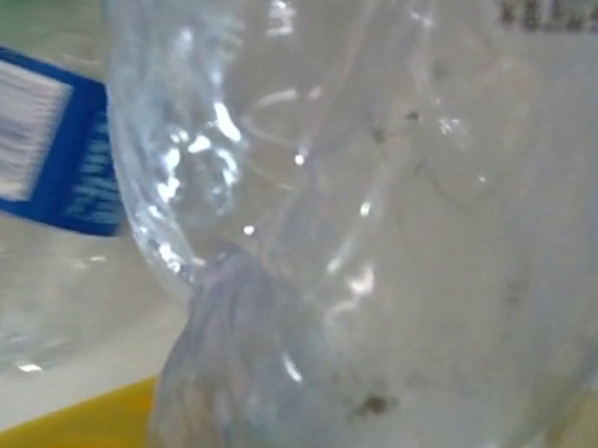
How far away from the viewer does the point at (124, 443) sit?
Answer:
About 7.6 centimeters from the camera.
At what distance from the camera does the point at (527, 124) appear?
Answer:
Somewhere near 10.5 centimeters.
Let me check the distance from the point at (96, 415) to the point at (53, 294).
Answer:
Approximately 17.1 centimeters.
